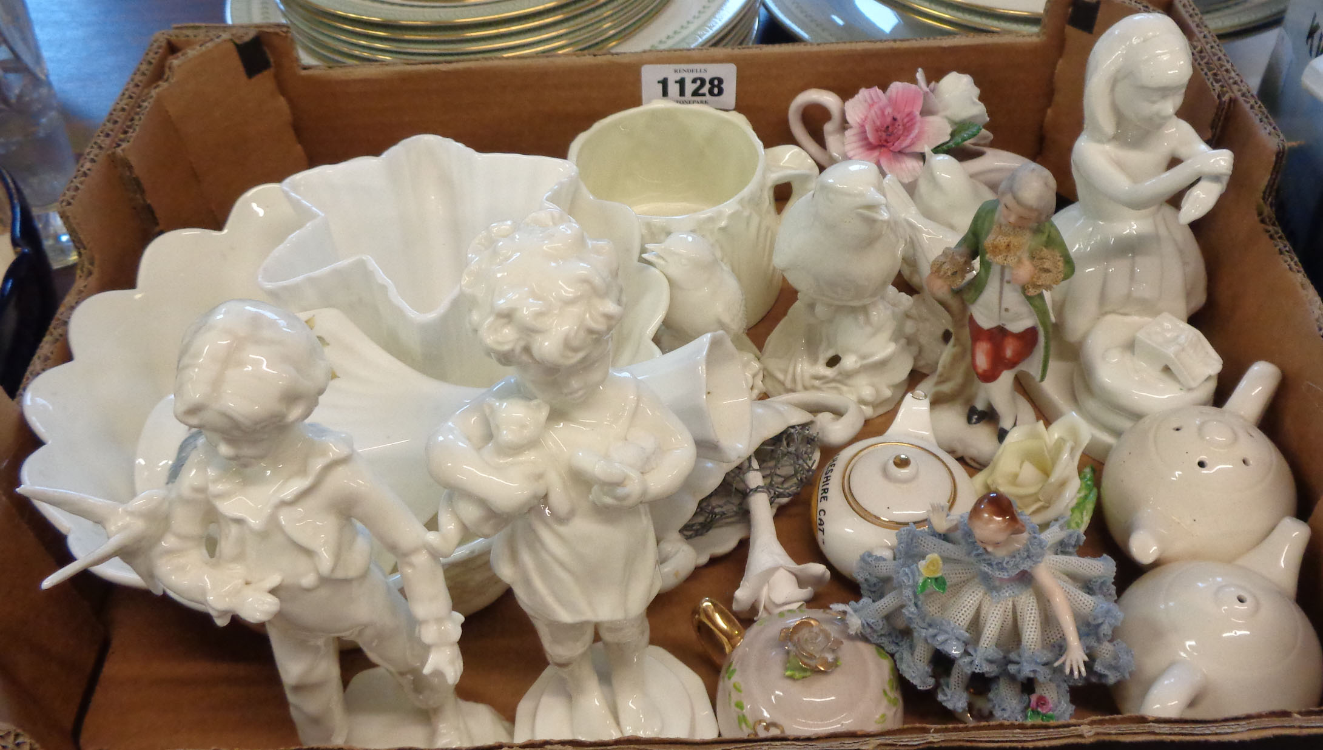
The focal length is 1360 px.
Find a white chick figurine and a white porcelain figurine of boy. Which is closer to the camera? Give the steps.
White chick figurine: pixel (842, 294), depth ≈ 59.2 cm
White porcelain figurine of boy: pixel (594, 471), depth ≈ 42.1 cm
Comparison: 42.1 < 59.2
Answer: white porcelain figurine of boy
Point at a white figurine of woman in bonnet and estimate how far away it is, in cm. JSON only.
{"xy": [1135, 182], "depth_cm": 57.7}
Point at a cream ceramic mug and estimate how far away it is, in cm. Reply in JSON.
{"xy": [696, 181], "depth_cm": 72.5}
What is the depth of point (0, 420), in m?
0.51
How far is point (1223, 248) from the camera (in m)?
0.63
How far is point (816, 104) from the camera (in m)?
0.72
